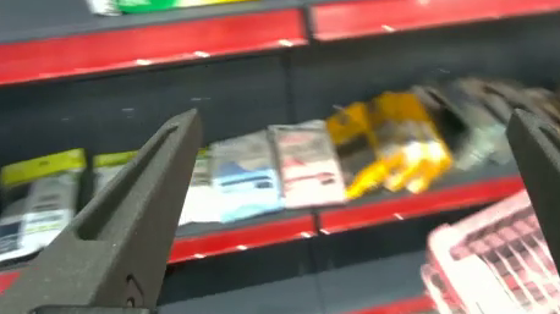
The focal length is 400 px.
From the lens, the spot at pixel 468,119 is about 79 centimetres away.
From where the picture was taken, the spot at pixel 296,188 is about 77 centimetres away.
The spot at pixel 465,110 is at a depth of 81 centimetres.
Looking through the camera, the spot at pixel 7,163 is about 95 centimetres away.
